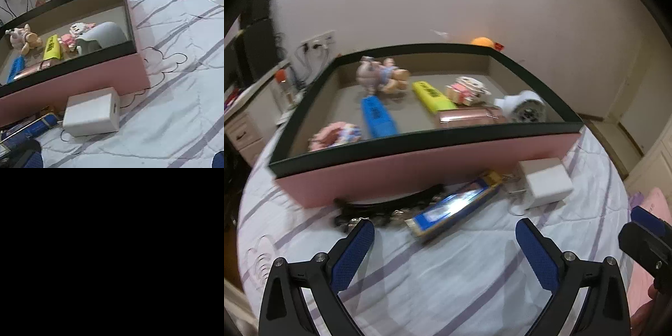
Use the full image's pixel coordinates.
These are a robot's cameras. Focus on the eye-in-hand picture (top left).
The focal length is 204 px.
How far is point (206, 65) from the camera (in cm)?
20.3
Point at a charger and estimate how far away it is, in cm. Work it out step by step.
Pixel: (94, 111)
Opposite edges: (87, 92), (94, 135)
Size in pixels = √((94 - 87)² + (135 - 92)²) = 44 px
True size ≈ 4.2 cm
Distance from the camera = focal length × true size / size in pixels = 204 × 4.2 / 44 = 19.5 cm
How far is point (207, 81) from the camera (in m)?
0.189
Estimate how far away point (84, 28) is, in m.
0.276
